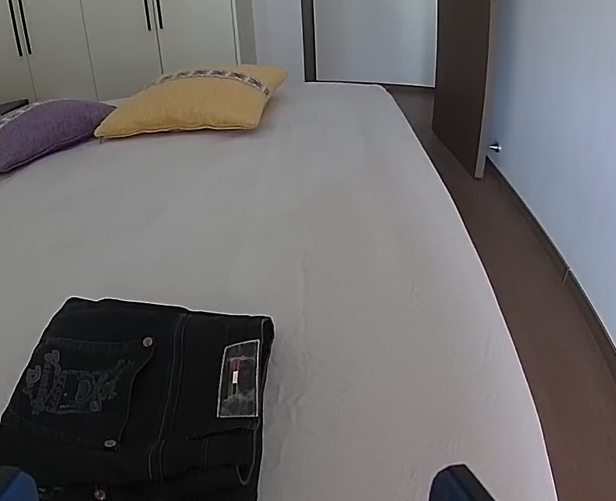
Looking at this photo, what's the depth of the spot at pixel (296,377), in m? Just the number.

0.497

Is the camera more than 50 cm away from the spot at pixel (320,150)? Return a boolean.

true

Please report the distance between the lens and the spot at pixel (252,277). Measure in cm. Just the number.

64.8

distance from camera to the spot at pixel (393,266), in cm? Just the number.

68.6

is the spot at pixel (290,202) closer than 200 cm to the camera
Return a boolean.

true

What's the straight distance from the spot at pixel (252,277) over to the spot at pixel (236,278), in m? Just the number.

0.022

